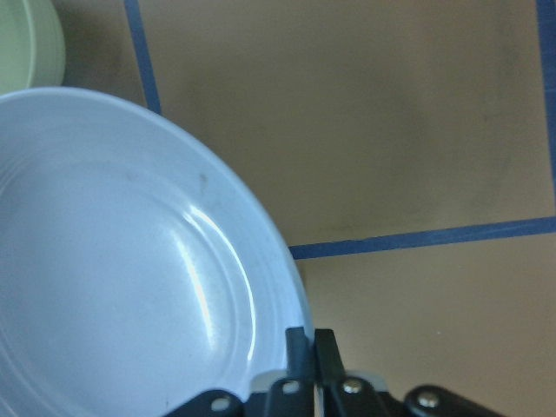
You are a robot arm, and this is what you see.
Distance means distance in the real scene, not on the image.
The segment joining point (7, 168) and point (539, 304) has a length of 11.8 in.
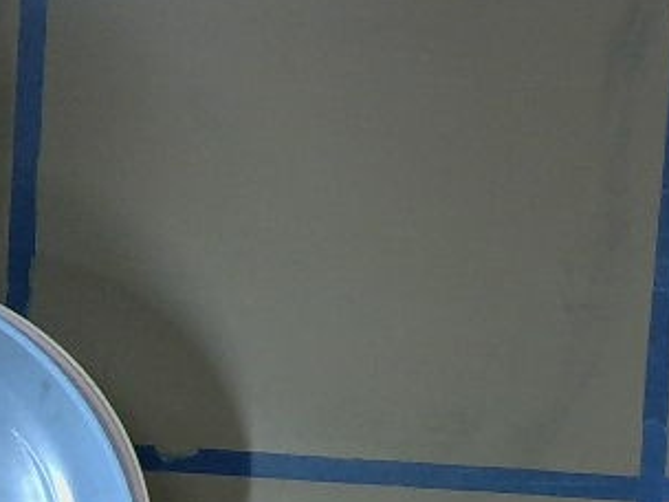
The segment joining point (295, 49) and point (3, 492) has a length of 7.9 in.
